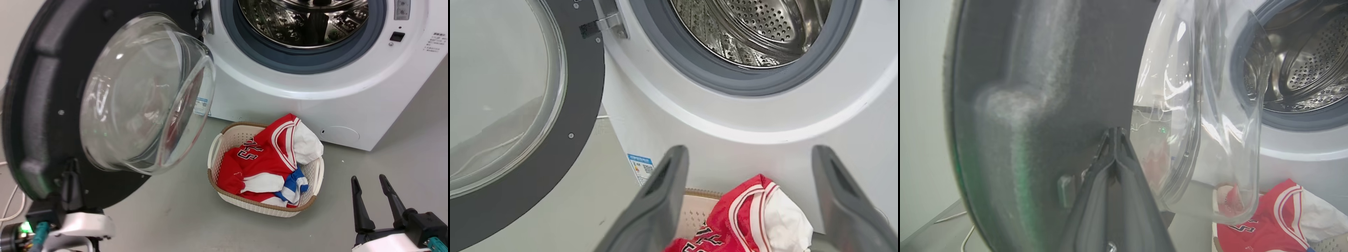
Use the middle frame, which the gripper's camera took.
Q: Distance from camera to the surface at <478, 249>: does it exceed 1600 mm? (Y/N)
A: N.
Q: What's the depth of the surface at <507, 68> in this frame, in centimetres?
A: 48.5 cm.
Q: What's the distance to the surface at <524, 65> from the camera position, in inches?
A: 19.4 in.
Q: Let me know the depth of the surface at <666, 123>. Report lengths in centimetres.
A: 60.7 cm.
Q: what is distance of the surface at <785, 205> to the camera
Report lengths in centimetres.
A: 47.9 cm.
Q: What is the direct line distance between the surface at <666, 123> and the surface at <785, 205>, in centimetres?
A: 26.4 cm.
